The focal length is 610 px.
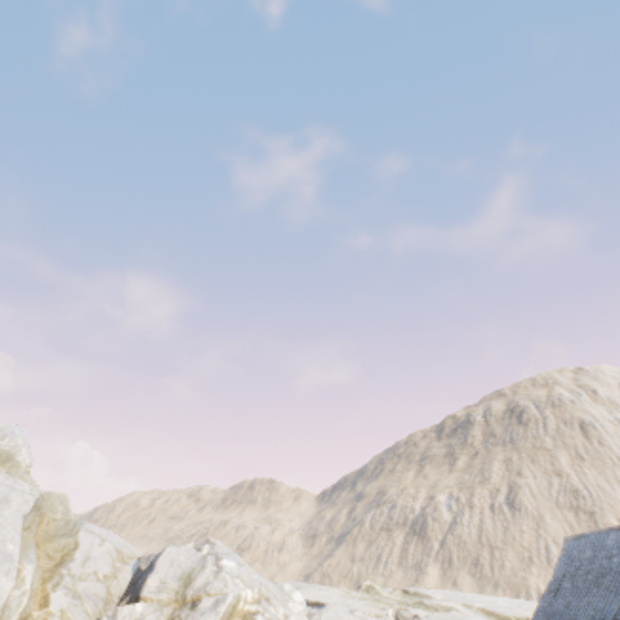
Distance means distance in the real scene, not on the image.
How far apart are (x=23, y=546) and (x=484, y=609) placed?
90.3ft

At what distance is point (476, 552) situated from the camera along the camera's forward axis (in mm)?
74934

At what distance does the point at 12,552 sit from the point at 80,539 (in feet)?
13.7

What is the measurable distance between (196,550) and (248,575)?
262 cm

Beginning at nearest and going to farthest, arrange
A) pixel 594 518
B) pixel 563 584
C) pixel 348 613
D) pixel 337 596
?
pixel 563 584
pixel 348 613
pixel 337 596
pixel 594 518

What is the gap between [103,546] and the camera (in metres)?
25.0

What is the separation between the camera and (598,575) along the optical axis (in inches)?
800

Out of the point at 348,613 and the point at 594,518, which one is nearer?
the point at 348,613

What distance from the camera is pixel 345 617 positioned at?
997 inches

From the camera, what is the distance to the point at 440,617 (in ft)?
101

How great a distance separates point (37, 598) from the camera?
2045cm

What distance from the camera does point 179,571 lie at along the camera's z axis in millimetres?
23653

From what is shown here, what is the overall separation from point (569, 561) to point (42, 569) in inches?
783

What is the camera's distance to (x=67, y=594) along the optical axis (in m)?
21.3

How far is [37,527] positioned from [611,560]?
71.2 feet

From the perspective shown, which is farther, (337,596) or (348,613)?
(337,596)

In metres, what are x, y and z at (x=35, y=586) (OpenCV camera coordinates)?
(-9.64, 9.89, 20.52)

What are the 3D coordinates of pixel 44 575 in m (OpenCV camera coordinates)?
(-9.81, 10.00, 21.68)

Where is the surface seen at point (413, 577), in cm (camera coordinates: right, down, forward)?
(1349, 3536, 7552)

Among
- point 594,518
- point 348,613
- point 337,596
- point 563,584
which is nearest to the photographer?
point 563,584

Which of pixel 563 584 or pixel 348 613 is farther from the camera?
pixel 348 613

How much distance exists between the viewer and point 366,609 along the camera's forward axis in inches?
1335

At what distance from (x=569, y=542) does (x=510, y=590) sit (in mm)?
50514
